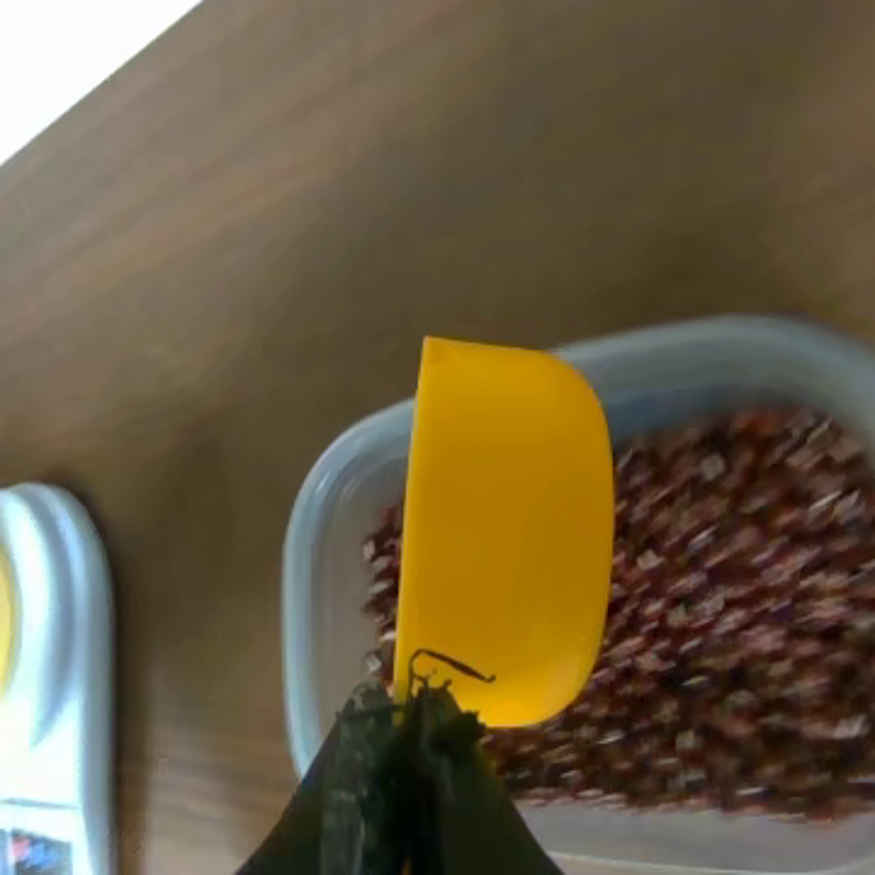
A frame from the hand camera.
Q1. Estimate the camera's range to the bright yellow scoop at (506,514). No need to be exact. Write numbers in words.
A1. Five inches.

